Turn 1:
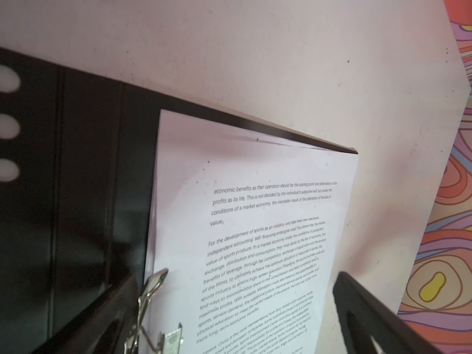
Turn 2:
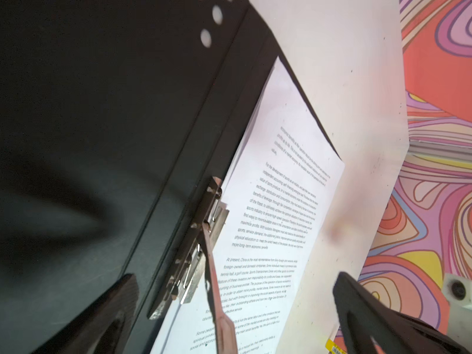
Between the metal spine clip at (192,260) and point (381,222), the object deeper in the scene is point (381,222).
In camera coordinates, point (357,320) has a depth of eight centimetres.
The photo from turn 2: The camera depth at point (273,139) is seventeen centimetres.
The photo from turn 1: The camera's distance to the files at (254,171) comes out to fourteen centimetres.
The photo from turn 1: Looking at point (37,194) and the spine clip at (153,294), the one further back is the spine clip at (153,294).
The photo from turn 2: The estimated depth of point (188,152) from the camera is twelve centimetres.
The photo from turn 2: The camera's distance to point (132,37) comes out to nine centimetres.
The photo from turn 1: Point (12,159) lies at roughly seven centimetres from the camera.
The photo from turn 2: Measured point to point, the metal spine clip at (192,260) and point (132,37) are thirteen centimetres apart.
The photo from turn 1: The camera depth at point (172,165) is ten centimetres.
